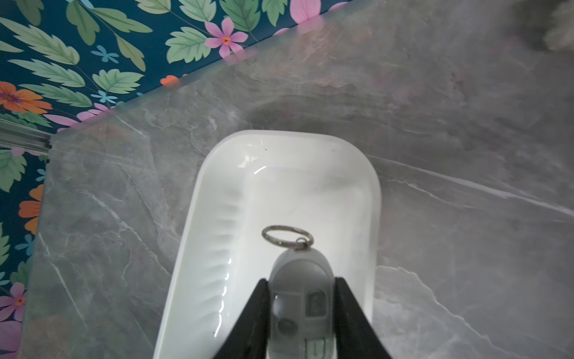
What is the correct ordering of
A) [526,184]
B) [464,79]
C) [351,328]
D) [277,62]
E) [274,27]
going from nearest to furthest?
1. [351,328]
2. [526,184]
3. [464,79]
4. [277,62]
5. [274,27]

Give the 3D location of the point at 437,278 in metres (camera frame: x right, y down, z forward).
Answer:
(0.124, 0.083, 0.175)

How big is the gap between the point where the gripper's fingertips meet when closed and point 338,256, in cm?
11.3

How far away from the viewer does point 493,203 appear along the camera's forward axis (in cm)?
17.4

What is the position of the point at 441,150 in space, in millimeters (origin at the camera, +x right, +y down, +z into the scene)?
(141, -22, 193)

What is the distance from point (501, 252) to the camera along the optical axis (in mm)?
166

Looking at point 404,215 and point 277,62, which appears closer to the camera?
point 404,215

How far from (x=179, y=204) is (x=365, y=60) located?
0.290 meters

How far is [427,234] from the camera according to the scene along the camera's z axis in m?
0.183

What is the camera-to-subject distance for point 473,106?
193mm

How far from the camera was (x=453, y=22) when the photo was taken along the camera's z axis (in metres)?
0.214

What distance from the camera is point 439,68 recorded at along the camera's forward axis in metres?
0.209

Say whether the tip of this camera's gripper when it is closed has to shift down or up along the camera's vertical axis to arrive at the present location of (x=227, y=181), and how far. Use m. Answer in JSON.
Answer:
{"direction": "up", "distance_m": 0.044}

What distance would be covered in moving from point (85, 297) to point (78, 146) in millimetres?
247

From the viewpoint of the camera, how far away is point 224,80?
0.294m

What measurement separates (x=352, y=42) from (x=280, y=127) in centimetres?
12.9

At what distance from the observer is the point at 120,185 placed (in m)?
0.314

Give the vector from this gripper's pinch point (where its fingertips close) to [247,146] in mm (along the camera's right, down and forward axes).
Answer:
(-49, -78, 115)

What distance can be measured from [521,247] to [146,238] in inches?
16.01

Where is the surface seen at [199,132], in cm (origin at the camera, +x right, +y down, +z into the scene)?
(-13.6, -5.7, 28.8)

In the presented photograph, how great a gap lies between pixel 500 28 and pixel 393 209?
200 millimetres

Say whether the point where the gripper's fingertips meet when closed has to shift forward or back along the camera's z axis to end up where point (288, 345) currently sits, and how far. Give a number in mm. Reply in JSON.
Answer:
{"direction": "back", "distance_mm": 20}

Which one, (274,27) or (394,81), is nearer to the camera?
(394,81)

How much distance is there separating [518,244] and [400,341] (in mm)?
123

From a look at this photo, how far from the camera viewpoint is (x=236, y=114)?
0.274 metres

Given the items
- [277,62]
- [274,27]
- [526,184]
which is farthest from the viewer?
[274,27]

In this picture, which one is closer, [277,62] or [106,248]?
[277,62]
